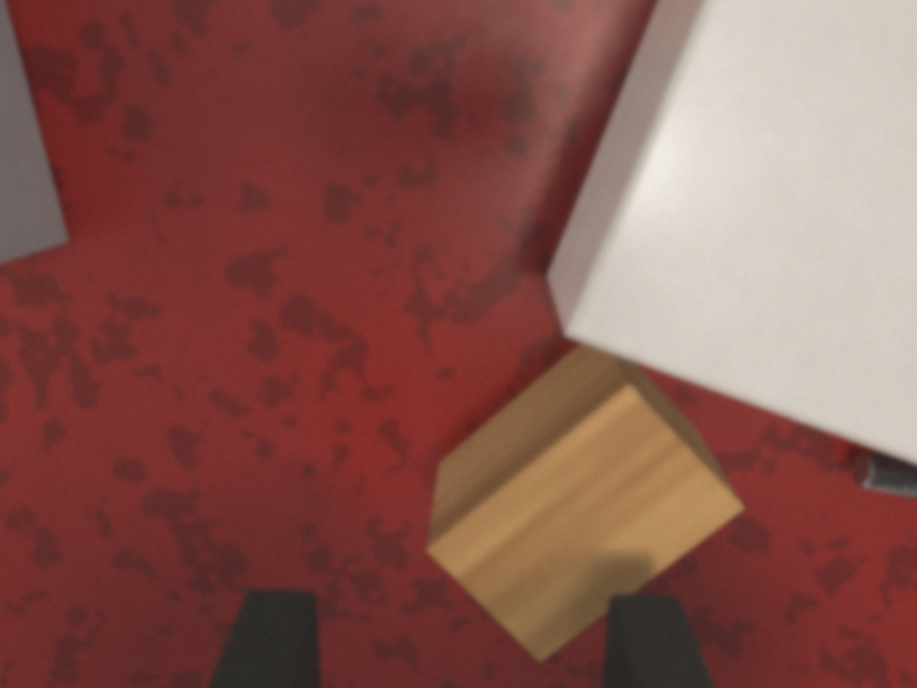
whats the distance gripper tips -> the block located at (575,497) 1.0 inches
Estimate the sideways and vertical offset of the point at (677,57) from the gripper's line of sight. Right 0.8 inches, up 2.7 inches
Along the approach direction, how far must the gripper still advance to reach the point at (125,61)? 1.5 inches
Please estimate how far the point at (677,57) lies ahead of the gripper tips along its pointing axis. 0.3 inches
The point at (125,61) is on the left or the right of the end effector? Left
